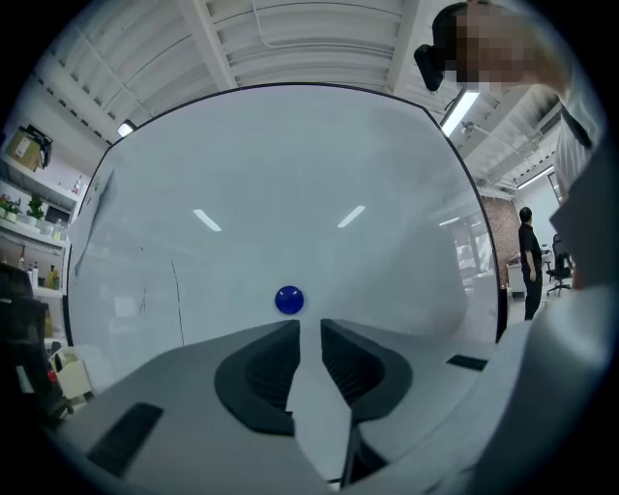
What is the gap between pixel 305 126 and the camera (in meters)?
0.25

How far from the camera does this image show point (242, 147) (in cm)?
22.7

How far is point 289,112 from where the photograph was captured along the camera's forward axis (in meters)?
0.26

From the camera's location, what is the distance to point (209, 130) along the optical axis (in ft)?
0.77

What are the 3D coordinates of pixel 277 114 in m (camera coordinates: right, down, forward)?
(-0.077, -0.288, 0.256)

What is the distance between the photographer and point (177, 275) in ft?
0.56

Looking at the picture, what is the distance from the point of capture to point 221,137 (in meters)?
0.23

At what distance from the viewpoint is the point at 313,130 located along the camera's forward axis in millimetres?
249

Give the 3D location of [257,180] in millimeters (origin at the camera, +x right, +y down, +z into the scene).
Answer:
(-86, -102, 214)

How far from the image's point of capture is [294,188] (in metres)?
0.21

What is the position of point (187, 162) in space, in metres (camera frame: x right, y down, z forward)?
(-0.243, -0.159, 0.210)

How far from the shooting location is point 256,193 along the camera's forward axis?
20.8 centimetres
